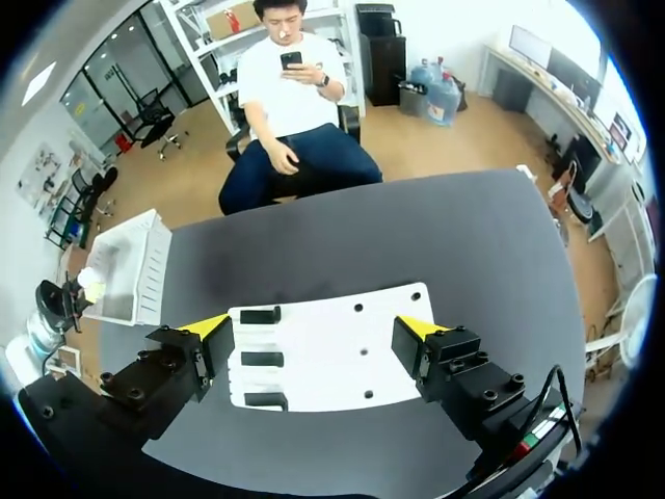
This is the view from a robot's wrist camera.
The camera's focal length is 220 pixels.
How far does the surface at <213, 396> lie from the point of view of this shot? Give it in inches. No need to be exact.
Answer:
about 10 in
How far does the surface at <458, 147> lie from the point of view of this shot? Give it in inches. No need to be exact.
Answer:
about 54 in
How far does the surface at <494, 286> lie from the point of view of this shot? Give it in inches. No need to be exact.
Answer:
about 10 in
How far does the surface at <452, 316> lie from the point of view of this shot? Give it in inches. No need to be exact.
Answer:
about 10 in
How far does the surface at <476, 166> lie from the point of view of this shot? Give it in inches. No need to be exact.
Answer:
about 50 in
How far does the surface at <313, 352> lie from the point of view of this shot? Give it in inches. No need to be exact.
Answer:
about 11 in
